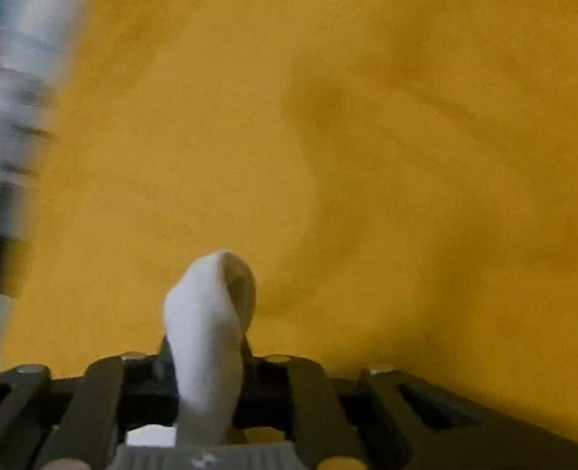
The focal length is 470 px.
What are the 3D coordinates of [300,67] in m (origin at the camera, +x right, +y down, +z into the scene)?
(0.010, -0.104, 0.279)

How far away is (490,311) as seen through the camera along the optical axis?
0.430 feet

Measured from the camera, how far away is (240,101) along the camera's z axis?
0.339 m

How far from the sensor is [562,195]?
12.2 cm

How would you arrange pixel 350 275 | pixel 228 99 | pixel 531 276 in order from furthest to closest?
pixel 228 99 → pixel 350 275 → pixel 531 276

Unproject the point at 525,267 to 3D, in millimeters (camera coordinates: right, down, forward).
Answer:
(70, 10, 125)

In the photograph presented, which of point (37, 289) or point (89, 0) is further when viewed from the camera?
point (89, 0)

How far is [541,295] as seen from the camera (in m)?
0.118

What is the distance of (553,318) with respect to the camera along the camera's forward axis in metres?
0.113

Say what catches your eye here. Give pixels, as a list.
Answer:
- small white garment (211,323)

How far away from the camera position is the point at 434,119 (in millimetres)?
175

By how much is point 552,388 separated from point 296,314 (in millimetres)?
122

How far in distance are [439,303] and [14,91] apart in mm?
2139

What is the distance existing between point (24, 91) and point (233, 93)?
1874 millimetres

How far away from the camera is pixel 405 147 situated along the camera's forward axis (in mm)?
185

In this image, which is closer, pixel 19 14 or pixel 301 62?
pixel 301 62

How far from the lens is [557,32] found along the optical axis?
133 millimetres

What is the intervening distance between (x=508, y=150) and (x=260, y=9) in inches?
11.53
